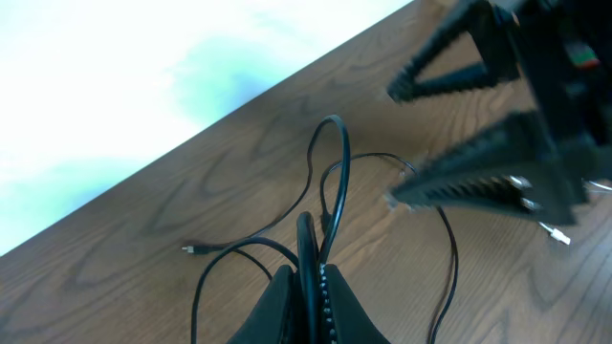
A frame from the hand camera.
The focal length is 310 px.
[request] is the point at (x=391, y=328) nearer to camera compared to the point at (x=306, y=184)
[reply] Yes
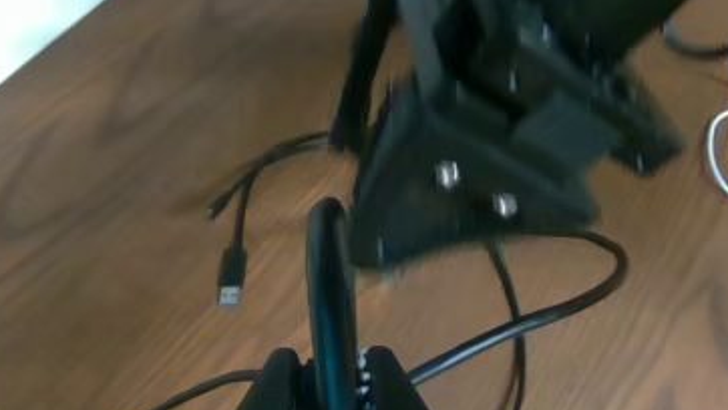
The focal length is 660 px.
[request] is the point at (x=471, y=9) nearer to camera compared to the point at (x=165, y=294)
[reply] Yes
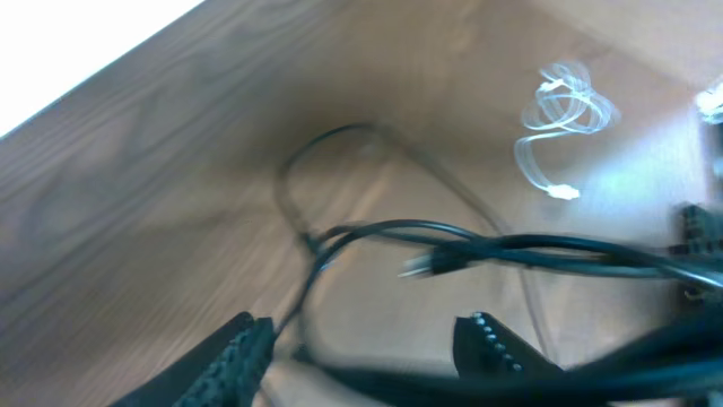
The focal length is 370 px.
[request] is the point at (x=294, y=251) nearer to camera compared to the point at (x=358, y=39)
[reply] Yes
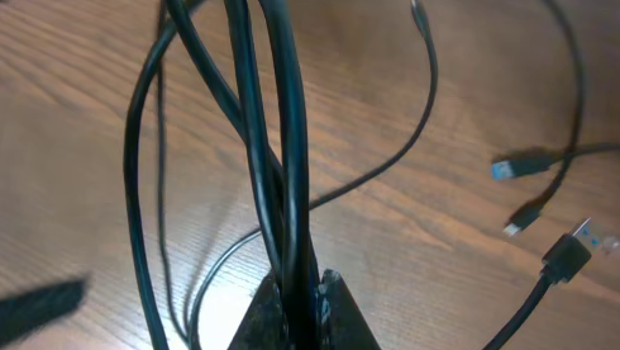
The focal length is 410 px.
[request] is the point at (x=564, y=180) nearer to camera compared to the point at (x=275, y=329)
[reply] No
